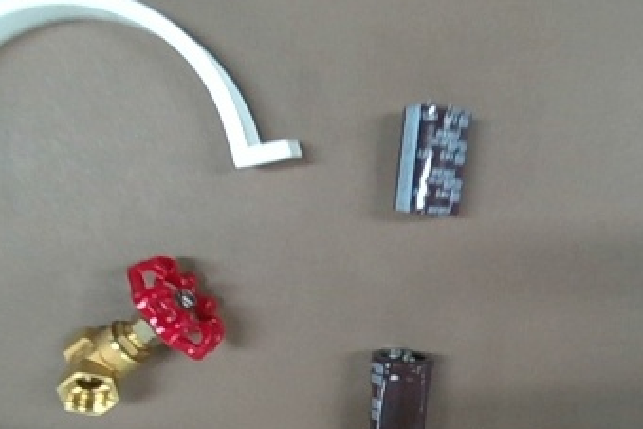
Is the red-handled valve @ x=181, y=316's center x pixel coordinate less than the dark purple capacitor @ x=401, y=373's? yes
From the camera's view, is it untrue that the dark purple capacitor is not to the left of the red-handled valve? no
